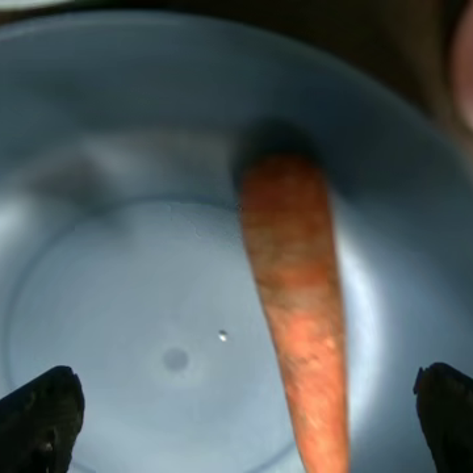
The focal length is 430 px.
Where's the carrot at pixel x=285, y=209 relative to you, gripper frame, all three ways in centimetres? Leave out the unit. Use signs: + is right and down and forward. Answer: [+1.1, -2.9, +3.5]
